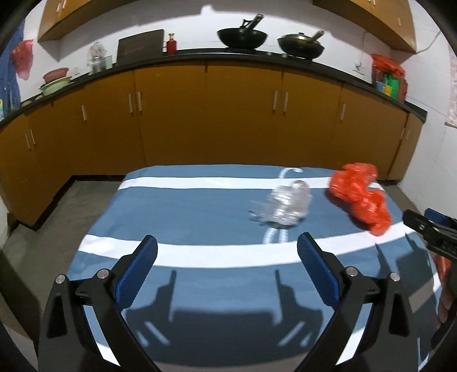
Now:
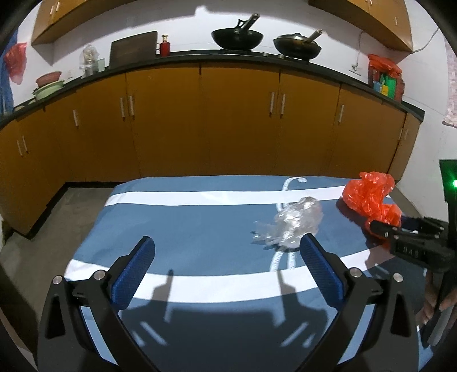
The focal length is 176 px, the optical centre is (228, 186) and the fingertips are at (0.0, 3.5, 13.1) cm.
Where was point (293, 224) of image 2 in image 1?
[285, 203]
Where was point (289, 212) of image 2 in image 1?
[280, 191]
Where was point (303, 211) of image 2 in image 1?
[293, 190]
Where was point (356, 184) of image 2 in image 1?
[341, 175]
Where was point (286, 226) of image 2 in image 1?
[278, 204]
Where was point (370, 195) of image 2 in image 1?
[353, 183]
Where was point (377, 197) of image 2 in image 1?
[360, 184]
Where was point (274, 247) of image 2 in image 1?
[268, 224]
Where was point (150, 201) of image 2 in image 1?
[159, 184]
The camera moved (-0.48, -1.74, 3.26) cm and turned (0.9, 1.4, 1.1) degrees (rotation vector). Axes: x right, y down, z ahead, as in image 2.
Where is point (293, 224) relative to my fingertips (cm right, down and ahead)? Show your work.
Match in image 1: (285, 203)
Lens distortion: too large to triangulate
Depth ≈ 16.2 cm
Right of the camera ≈ 6.4 cm
Down from the camera ≈ 3.8 cm
From the fingertips = (right, down, depth) − fingertips = (6.4, 3.8, 16.2) − (0.0, 3.5, 13.1) = (6.4, 0.3, 3.1) cm
Would the fingertips close on that exact spot? no
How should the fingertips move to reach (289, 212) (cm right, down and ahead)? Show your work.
Match in image 1: (280, 191)
Lens distortion: too large to triangulate
Depth ≈ 16.9 cm
Right of the camera ≈ 6.2 cm
Down from the camera ≈ 2.7 cm
From the fingertips = (right, down, depth) − fingertips = (6.2, 2.7, 16.9) − (0.0, 3.5, 13.1) = (6.2, -0.8, 3.8) cm
Would the fingertips close on that exact spot? no
